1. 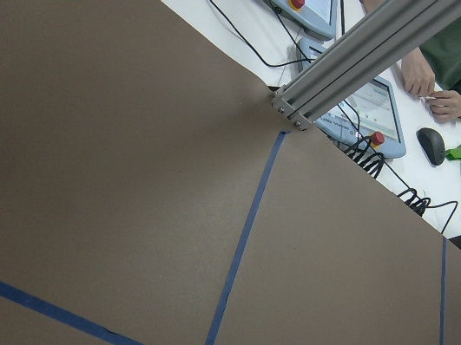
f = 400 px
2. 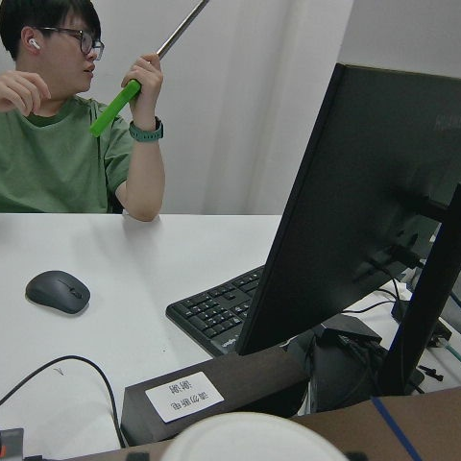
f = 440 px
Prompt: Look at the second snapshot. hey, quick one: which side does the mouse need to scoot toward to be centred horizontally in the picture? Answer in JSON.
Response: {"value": "right"}

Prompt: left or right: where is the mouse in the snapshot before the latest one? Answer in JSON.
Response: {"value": "right"}

